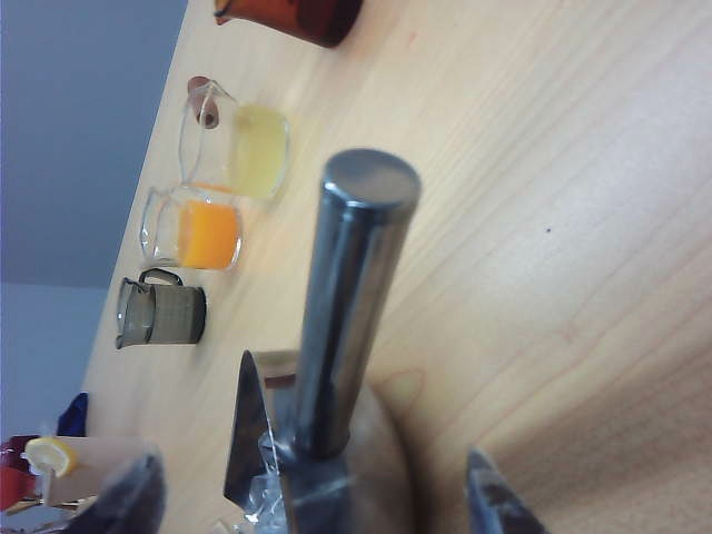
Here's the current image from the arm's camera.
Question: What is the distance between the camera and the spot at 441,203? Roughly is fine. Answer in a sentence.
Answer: Relative to the camera, the spot at 441,203 sits at a depth of 8 in.

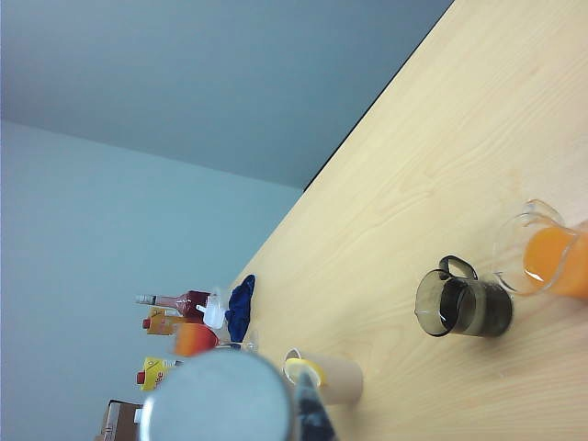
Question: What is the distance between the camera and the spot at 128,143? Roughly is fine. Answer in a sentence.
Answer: Relative to the camera, the spot at 128,143 sits at a depth of 102 in.

